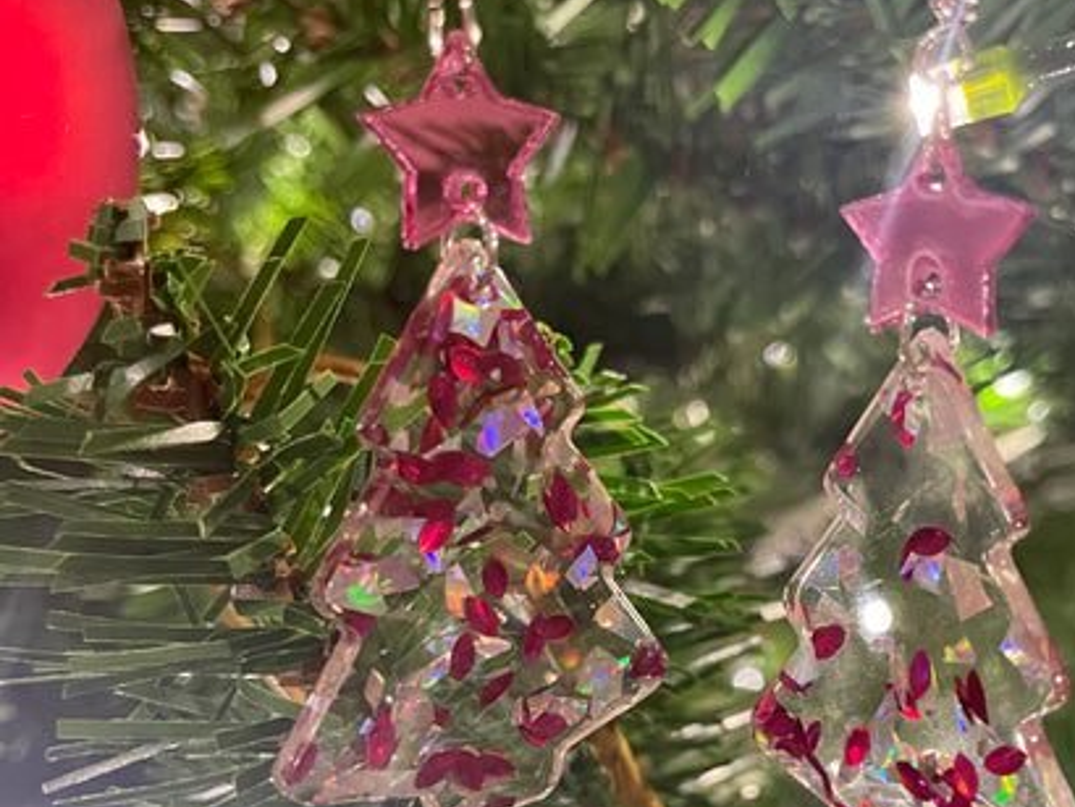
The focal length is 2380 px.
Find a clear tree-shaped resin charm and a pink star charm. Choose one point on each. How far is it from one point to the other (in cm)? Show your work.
Clear tree-shaped resin charm: at (470, 572), depth: about 15.8 cm
Pink star charm: at (462, 148), depth: about 15.8 cm
Gap across the image: about 2.8 cm
Depth gap = 15.8 - 15.8 = 0.0 cm
Distance = sqrt(gap across the image^2 + depth gap^2) = sqrt(2.8^2 + 0.0^2) = 2.8 cm
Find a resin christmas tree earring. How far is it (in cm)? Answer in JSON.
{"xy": [926, 559], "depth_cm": 16.3}
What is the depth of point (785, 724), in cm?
16.5
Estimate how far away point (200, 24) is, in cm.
20.2
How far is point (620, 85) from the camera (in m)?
0.213
